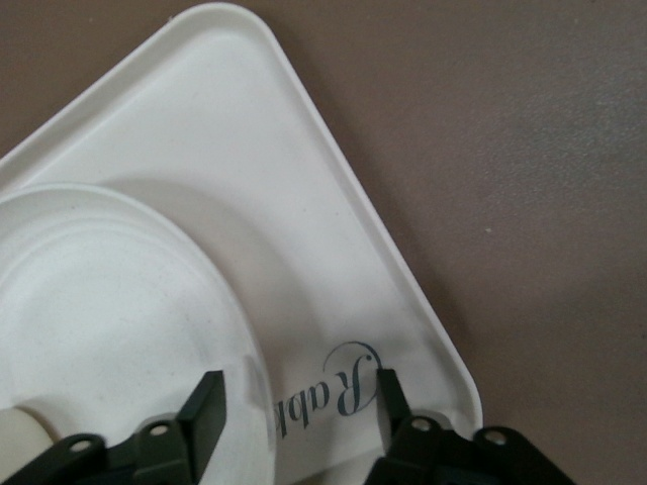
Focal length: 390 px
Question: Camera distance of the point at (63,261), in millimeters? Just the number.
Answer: 181

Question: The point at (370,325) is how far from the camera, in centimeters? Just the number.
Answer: 15.6

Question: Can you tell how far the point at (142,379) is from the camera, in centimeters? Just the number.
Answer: 17.8

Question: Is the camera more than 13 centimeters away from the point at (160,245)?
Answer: Yes

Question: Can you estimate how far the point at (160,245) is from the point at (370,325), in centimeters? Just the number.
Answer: 9.7

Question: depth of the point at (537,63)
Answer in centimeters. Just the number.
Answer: 14.1

